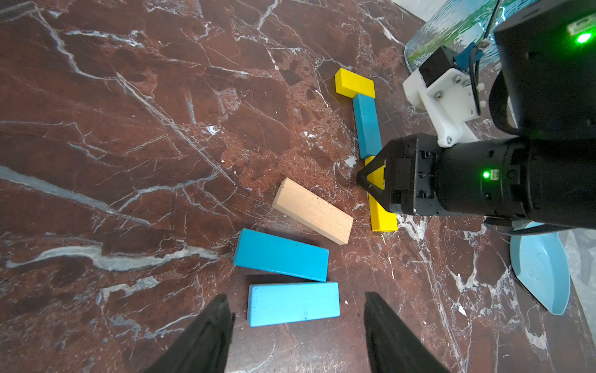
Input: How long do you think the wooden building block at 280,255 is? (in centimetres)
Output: About 9.0 cm, I think.
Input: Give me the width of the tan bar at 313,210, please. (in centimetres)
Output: Somewhere near 3.2 cm.
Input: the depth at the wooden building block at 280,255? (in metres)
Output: Its depth is about 0.192 m.
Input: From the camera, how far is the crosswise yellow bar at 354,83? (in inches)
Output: Looks like 11.8 in.
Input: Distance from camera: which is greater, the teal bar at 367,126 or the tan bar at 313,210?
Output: The teal bar is further away.
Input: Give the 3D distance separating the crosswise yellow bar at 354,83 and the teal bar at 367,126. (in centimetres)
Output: Close to 6.4 cm.
